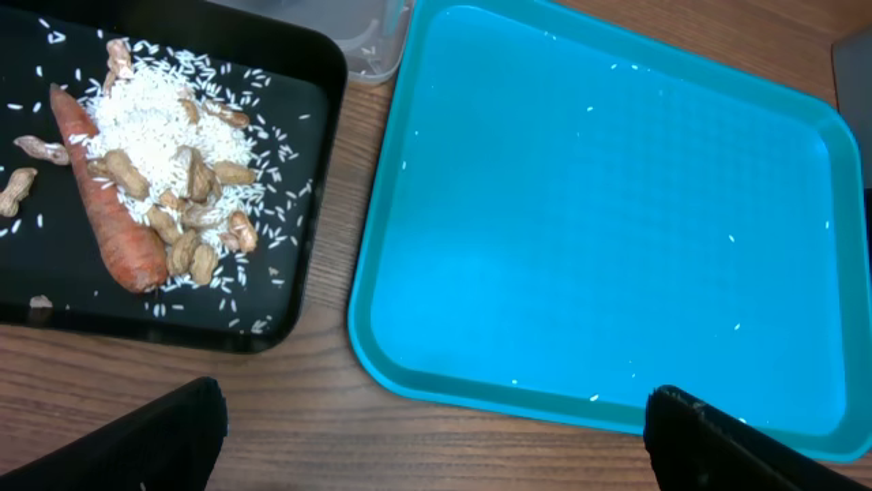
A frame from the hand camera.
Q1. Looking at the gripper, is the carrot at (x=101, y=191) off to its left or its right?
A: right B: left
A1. B

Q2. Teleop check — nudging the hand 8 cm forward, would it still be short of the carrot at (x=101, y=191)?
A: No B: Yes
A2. B

